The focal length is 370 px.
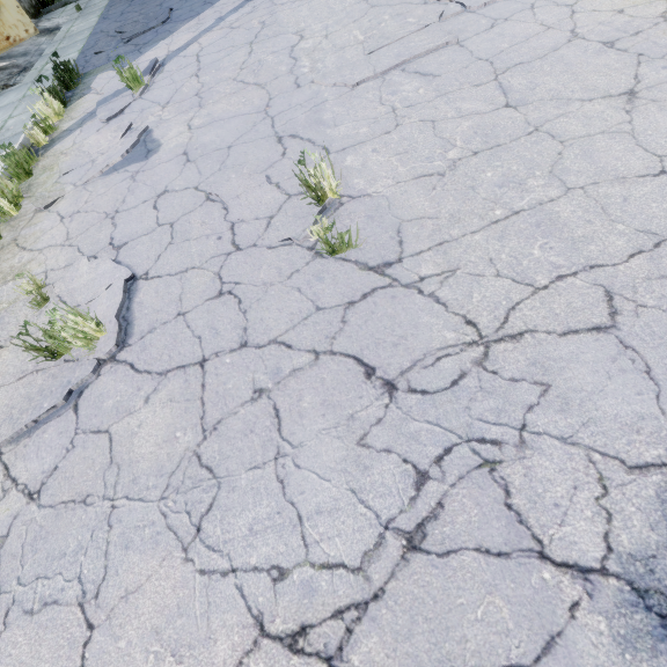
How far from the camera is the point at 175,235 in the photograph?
3535mm

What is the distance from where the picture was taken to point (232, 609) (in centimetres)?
178

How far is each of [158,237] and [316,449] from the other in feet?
8.94

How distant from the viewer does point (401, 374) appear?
2.22 meters

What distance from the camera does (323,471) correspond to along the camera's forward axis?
2.02m

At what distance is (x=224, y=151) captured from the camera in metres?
4.21

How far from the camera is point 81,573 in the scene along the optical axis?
2.03 metres

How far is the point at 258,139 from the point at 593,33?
3579 mm

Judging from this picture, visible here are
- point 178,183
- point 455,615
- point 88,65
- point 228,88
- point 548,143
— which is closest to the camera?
point 455,615

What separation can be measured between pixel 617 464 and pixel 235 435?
1.96m

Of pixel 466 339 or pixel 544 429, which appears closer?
pixel 544 429

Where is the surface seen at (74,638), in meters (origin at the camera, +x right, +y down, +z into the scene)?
(-1.30, 1.53, 1.86)

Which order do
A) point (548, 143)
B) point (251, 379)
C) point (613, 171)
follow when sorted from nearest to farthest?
point (251, 379) → point (613, 171) → point (548, 143)

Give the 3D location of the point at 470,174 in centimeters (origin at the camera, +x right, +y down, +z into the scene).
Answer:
(112, -130, 301)

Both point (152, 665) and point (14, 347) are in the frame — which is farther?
point (14, 347)

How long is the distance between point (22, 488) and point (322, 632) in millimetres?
2149

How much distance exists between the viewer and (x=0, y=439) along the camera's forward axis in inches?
100

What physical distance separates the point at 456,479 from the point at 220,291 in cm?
216

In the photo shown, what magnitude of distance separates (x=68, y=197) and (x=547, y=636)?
589cm

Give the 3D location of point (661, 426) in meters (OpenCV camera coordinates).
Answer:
(1.53, 0.43, 1.78)

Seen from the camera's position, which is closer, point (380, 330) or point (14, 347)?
point (380, 330)

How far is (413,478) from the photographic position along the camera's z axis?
190 centimetres

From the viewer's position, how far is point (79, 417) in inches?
103
